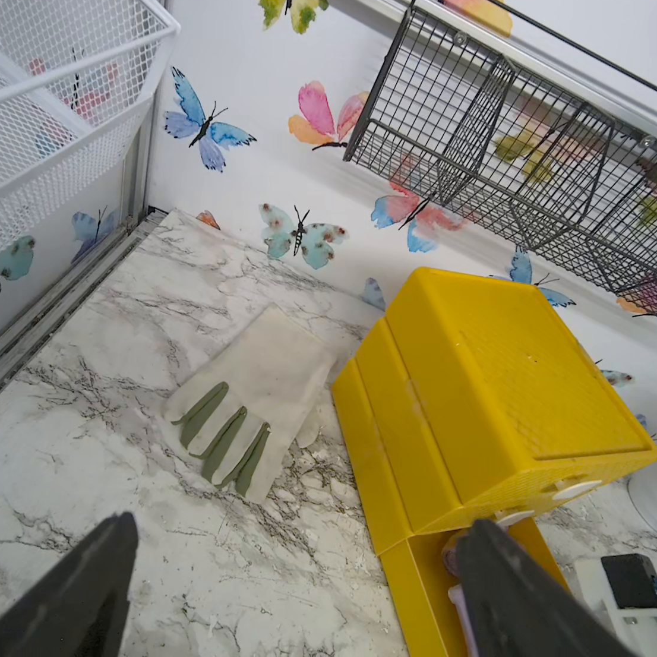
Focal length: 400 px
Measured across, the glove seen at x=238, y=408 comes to 13.8 cm.
